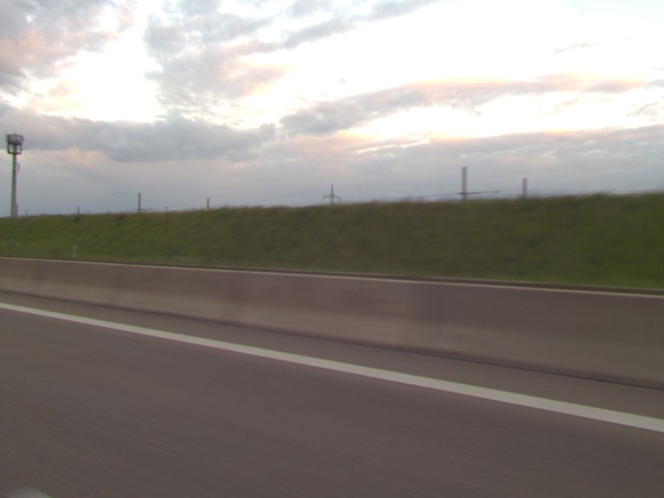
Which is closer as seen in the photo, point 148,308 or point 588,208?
point 148,308

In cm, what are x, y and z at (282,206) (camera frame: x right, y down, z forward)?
(-371, -314, 4782)

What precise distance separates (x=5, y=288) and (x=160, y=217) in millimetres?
43574

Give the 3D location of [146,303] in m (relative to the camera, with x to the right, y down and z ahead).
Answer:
(-3.33, 0.94, 11.43)

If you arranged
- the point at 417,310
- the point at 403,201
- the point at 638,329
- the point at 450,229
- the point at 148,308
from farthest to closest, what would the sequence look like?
the point at 403,201, the point at 450,229, the point at 148,308, the point at 417,310, the point at 638,329

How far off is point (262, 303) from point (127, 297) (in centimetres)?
372

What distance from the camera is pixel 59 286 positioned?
45.4ft

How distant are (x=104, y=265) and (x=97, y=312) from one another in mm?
2151

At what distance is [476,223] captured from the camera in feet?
112

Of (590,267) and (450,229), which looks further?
(450,229)

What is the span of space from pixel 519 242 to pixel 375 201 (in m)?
13.1

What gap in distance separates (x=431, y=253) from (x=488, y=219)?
392cm

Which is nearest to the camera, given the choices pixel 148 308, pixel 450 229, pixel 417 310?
pixel 417 310

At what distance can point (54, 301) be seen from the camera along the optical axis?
539 inches

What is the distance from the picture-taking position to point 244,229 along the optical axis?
152ft

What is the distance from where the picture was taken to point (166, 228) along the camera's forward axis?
5404 centimetres

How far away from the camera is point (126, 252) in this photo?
52.5 meters

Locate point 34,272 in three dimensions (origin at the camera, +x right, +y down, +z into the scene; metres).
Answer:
(-6.95, 0.51, 14.81)

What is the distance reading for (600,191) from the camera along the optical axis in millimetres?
32550

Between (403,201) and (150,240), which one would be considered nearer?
(403,201)

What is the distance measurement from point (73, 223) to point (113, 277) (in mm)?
60241

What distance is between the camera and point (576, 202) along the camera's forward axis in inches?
1272

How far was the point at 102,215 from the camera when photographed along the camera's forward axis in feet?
218
